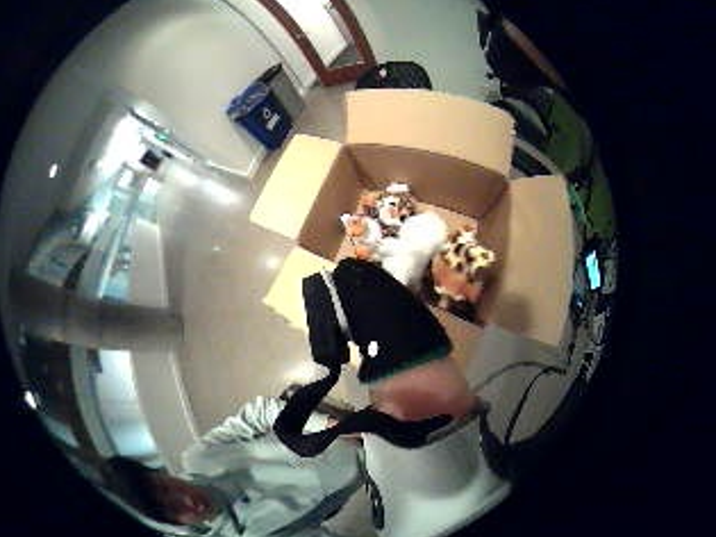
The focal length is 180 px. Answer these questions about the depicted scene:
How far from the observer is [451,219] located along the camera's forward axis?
36.3cm

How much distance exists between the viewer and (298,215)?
0.259m

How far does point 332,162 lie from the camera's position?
0.871 feet

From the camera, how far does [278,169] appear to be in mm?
266

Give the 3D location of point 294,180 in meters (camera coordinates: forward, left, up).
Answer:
(0.264, 0.103, 0.150)

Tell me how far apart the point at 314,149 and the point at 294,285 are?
0.243 metres

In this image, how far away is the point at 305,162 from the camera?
0.267 metres

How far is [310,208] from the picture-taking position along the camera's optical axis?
26.0 cm

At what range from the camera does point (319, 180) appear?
263mm

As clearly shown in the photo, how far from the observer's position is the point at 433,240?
28.7 centimetres

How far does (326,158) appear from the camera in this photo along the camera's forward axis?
266 millimetres

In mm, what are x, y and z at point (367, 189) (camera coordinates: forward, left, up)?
(404, -27, 187)

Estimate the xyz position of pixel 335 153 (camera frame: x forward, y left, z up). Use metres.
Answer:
(0.267, 0.031, 0.198)
